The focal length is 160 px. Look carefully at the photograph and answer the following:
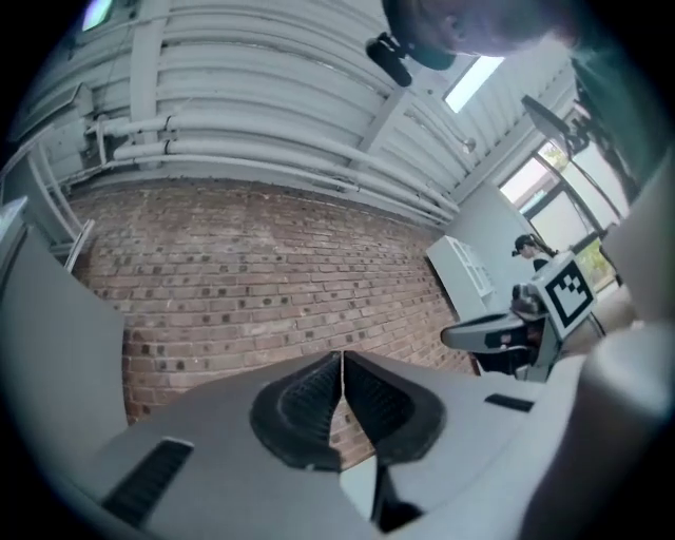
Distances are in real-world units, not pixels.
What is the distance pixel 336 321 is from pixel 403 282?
665mm

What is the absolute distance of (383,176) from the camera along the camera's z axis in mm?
1517

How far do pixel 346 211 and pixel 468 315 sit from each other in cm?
140.1

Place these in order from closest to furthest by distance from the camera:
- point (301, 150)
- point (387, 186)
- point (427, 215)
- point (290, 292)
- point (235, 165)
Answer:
point (290, 292) < point (235, 165) < point (301, 150) < point (387, 186) < point (427, 215)

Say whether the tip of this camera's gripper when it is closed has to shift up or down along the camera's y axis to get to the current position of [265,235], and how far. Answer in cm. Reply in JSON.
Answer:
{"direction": "up", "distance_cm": 25.6}

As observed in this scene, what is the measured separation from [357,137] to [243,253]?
1.468 metres

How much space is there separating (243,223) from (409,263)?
133.6 cm

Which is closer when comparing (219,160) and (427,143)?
(219,160)

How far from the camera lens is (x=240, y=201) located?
35.95 inches

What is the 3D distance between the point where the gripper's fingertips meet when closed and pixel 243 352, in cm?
63.6

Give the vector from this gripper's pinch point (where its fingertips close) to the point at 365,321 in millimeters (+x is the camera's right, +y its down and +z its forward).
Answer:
(135, 230, 743)

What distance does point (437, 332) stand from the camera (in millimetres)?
1053

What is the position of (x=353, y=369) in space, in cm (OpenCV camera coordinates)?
(0.9, 6.5, 9.3)

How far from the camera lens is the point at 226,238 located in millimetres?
741

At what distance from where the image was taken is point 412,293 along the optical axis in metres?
1.161

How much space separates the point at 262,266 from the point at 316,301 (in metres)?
0.333

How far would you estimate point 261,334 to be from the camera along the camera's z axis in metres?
0.598

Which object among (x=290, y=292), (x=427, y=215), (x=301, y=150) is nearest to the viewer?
(x=290, y=292)

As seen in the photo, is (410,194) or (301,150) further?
(410,194)

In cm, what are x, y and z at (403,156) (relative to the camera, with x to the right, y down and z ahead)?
(72.2, -129.4, 150.1)

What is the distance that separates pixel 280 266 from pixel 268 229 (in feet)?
0.886

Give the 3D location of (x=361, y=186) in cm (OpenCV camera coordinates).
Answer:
(20.8, -81.6, 141.8)

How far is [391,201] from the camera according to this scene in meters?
1.609

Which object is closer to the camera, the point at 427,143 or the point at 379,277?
the point at 379,277

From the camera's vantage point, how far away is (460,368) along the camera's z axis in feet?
3.157

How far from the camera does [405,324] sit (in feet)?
3.161

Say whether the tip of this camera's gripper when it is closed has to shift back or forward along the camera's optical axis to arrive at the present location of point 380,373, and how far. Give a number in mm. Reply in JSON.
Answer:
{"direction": "back", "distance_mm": 37}
